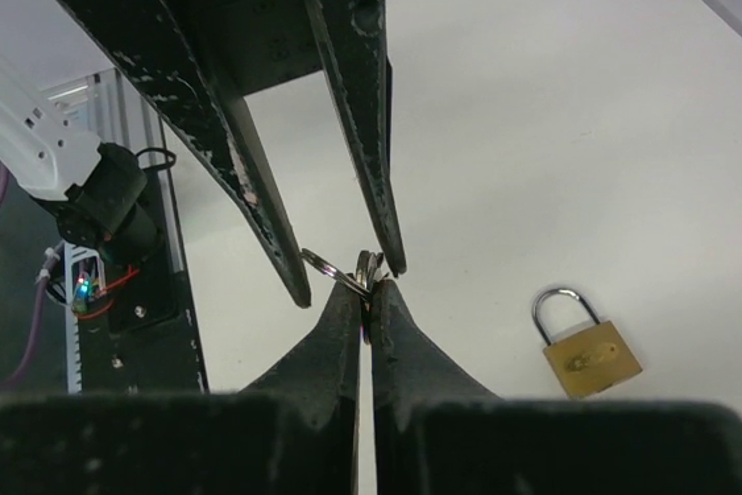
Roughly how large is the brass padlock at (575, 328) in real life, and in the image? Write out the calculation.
Real size ≈ 10.2 cm
Edges: (553, 288), (608, 388)
Size in the image = √((608 − 553)² + (388 − 288)²) = 114 px
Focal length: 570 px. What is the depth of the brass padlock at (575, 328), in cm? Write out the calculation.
Depth = focal length × real size / size in the image = 570 × 10.2 / 114 = 51.0 cm
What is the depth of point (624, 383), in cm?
48.9
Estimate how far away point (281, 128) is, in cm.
69.3
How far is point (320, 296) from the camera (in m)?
0.569
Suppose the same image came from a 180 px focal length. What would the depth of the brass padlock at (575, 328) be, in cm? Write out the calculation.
Depth = focal length × real size / size in the image = 180 × 10.2 / 114 = 16.1 cm
